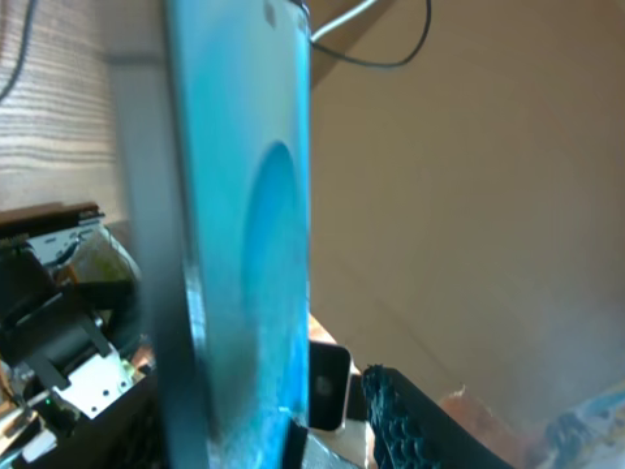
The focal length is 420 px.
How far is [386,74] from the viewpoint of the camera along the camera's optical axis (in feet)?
2.536

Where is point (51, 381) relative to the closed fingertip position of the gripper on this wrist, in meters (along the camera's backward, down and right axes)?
(-0.284, 0.104, -0.239)

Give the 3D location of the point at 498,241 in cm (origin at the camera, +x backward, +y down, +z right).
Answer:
(-79.3, 1.3, 33.7)

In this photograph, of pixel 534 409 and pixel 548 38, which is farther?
pixel 534 409

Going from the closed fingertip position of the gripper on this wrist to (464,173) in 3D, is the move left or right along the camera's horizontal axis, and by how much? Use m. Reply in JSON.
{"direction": "right", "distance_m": 0.278}

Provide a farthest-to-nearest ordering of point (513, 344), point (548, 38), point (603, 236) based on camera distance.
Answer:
point (513, 344) → point (603, 236) → point (548, 38)

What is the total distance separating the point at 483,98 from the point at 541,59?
0.325 ft

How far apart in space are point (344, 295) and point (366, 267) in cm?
7.9

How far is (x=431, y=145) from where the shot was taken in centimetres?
78.0

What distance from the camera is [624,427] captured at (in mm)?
2018

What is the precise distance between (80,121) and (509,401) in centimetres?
88.8

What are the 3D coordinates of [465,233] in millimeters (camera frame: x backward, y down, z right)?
(-804, -1, 282)

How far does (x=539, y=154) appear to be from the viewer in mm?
739

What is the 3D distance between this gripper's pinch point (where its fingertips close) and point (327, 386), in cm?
12.3

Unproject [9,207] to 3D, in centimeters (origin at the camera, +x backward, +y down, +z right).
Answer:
(-40.5, -2.7, -30.7)

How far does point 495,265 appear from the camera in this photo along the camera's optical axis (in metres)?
0.804

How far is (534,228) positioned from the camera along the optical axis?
0.772 meters

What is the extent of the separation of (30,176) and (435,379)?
0.807 meters

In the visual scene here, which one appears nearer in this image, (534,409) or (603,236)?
(603,236)

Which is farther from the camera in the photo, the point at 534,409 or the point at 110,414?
the point at 534,409

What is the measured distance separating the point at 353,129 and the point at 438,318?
0.407 metres

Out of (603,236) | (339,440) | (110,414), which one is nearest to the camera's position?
(110,414)

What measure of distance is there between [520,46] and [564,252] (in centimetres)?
35.9

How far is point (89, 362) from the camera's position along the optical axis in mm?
401

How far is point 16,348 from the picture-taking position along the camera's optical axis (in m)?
0.375

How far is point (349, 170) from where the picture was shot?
0.832 m

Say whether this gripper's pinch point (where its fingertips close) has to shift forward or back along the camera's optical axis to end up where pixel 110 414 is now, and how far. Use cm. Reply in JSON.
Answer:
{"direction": "back", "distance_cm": 3.0}
